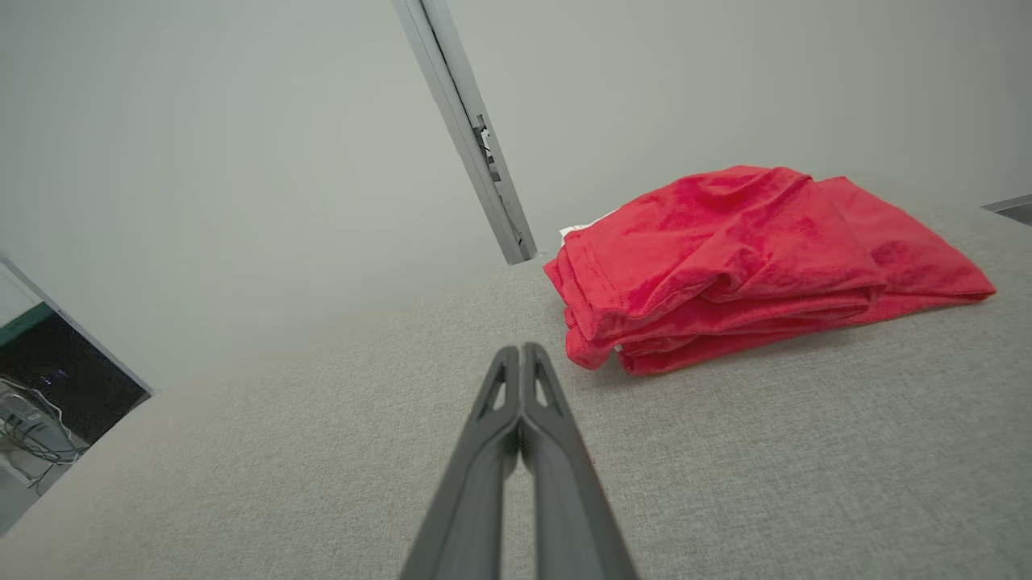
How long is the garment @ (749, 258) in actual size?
Roughly 237 millimetres.
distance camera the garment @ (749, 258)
That's 222 millimetres.
